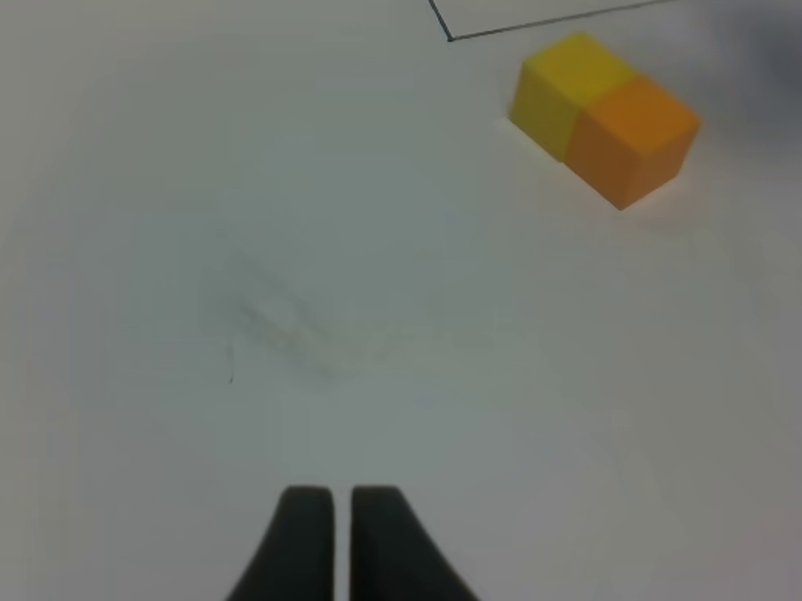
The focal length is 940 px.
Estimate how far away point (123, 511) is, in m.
0.339
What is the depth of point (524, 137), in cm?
44.2
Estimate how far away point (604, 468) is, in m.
0.346
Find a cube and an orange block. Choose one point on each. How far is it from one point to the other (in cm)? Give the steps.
Cube: at (573, 72), depth ≈ 41.7 cm
Orange block: at (632, 137), depth ≈ 39.6 cm
Difference across the image ≈ 3.7 cm
Depth difference = 41.7 - 39.6 = 2.1 cm
Total distance = √(difference across the image² + depth difference²) = √(3.7² + 2.1²) = 4.3 cm
